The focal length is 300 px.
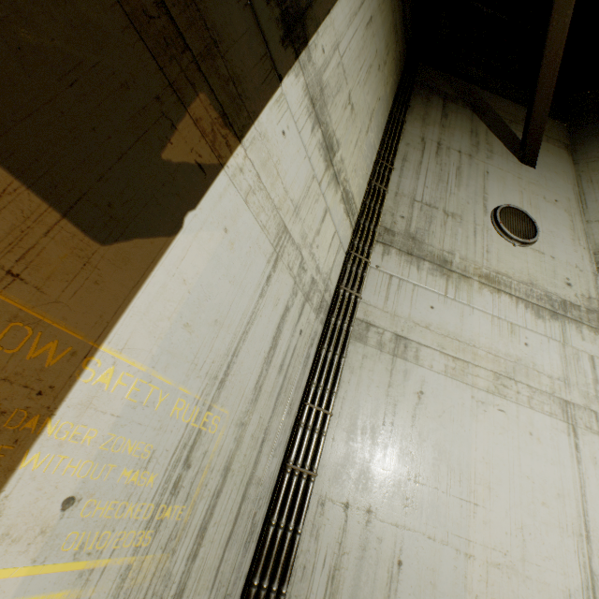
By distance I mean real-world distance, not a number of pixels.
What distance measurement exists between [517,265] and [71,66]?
17.9 feet

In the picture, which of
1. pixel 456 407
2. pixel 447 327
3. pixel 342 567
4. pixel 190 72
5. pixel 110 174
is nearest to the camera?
pixel 110 174

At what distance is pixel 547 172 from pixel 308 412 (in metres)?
6.73

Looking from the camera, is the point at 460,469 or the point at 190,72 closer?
the point at 190,72

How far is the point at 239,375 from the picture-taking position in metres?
2.17

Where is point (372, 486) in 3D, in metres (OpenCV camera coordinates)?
(0.70, 1.79, 2.87)

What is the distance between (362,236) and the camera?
4098 mm

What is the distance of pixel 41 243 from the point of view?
112cm

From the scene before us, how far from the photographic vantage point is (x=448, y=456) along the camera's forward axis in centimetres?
314

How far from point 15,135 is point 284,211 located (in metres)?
1.79

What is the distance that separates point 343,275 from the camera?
3748mm

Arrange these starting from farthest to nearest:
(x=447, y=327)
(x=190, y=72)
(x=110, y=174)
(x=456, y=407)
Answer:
(x=447, y=327) > (x=456, y=407) > (x=190, y=72) > (x=110, y=174)

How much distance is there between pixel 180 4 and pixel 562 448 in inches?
207

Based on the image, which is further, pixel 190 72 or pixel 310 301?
pixel 310 301

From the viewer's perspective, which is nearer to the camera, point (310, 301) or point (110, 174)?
point (110, 174)

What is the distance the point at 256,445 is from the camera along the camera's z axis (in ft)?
7.90

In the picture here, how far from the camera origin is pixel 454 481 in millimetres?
3041

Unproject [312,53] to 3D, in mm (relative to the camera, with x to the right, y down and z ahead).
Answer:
(122, -2370, 2889)

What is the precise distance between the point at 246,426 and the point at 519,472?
306 centimetres

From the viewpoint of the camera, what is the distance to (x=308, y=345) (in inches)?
123

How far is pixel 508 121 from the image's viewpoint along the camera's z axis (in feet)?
21.4

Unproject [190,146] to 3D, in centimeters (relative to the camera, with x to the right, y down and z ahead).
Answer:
(-62, -86, 169)

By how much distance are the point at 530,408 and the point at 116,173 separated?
4.61m
